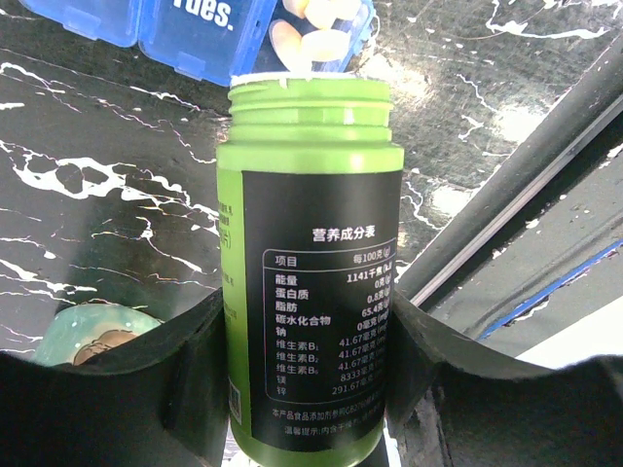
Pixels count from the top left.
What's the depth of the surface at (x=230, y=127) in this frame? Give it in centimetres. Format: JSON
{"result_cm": 9.5}
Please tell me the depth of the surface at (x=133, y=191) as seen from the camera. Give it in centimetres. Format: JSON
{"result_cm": 17.1}
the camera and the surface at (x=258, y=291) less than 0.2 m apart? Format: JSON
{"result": true}
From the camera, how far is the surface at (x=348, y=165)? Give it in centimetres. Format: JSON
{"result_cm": 8.3}
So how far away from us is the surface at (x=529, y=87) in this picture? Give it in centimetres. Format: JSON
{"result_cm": 14.4}
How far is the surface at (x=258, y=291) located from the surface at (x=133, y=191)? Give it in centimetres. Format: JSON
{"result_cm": 11.0}
